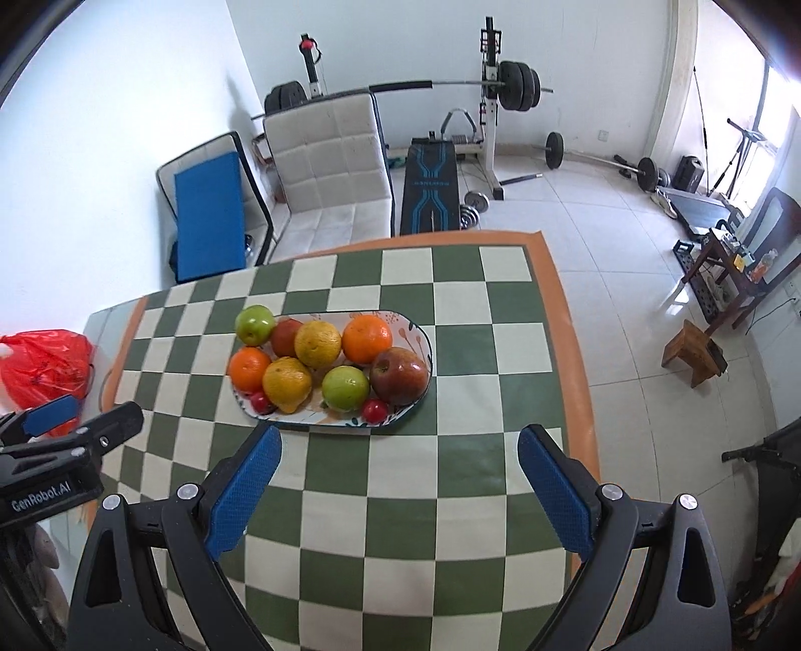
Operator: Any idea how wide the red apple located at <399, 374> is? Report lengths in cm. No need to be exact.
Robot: 6 cm
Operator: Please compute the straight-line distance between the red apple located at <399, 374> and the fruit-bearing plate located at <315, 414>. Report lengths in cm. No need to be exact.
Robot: 13 cm
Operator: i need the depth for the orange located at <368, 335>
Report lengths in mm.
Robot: 365 mm
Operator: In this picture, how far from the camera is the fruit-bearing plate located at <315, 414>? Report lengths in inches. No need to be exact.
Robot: 14 in
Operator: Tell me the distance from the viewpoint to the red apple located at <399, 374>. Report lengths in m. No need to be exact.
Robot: 0.32 m
